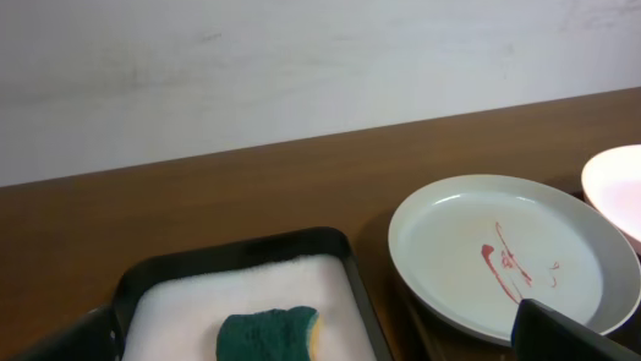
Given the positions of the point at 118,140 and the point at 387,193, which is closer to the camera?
the point at 387,193

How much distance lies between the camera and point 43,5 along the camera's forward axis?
1.614 feet

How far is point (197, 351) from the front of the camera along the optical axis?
0.910 ft

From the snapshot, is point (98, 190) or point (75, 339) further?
point (98, 190)

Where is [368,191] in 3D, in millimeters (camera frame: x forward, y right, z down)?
(477, 58, 13)

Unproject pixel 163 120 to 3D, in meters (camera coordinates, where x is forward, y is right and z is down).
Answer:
(0.585, -0.232, -0.088)

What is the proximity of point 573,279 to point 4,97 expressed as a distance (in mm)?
694

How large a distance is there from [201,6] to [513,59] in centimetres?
48.0

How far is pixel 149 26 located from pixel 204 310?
396 mm

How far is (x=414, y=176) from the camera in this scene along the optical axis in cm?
49.7

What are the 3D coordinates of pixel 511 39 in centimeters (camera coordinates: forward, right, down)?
(61.9, 29.9, -22.0)

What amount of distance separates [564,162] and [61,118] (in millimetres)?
679

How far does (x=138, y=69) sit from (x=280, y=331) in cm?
43.9

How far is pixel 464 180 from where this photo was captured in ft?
1.316

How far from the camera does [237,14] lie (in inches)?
21.09

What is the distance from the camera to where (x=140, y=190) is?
537mm

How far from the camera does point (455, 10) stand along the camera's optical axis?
1.914 feet

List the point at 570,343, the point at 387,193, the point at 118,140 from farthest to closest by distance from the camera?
1. the point at 118,140
2. the point at 387,193
3. the point at 570,343

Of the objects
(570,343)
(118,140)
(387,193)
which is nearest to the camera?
(570,343)

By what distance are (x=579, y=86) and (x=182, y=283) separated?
27.72 inches

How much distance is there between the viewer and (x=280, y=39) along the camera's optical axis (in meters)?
0.560

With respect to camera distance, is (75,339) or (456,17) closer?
(75,339)

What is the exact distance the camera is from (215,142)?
0.616 m
